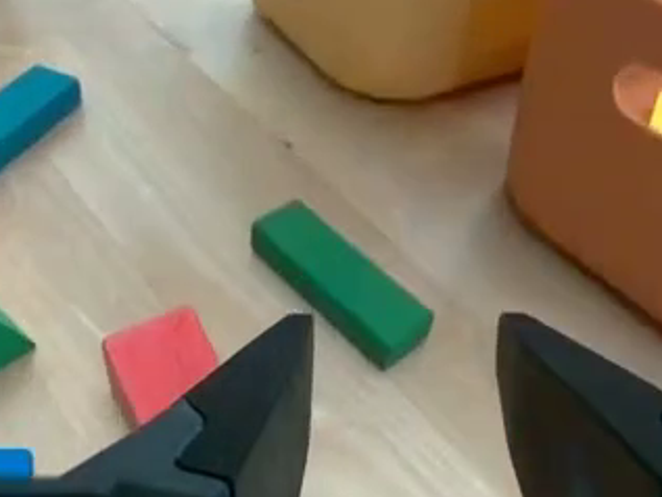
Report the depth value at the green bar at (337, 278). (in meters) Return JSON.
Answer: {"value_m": 0.246}
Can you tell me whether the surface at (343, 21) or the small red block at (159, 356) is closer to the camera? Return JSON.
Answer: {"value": "small red block at (159, 356)"}
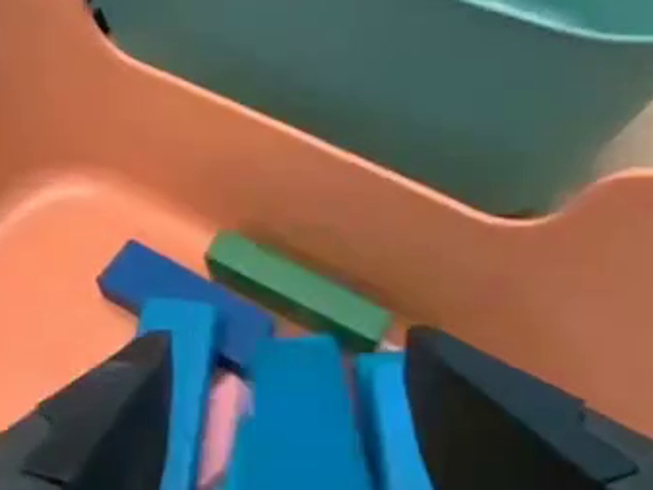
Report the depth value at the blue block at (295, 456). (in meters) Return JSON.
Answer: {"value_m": 0.166}
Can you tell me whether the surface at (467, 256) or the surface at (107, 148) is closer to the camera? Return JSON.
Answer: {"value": "surface at (467, 256)"}
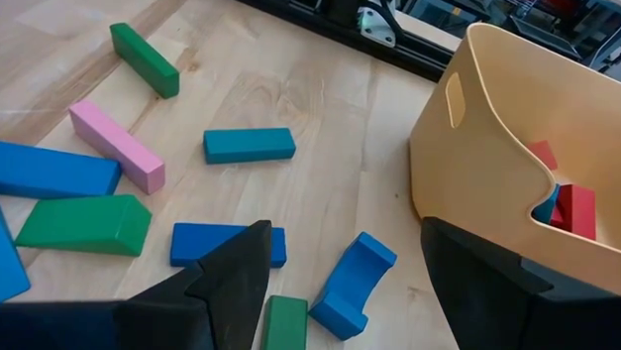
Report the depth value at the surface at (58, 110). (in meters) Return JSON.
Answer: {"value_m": 0.236}
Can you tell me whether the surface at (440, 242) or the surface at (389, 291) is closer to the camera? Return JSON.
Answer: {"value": "surface at (440, 242)"}
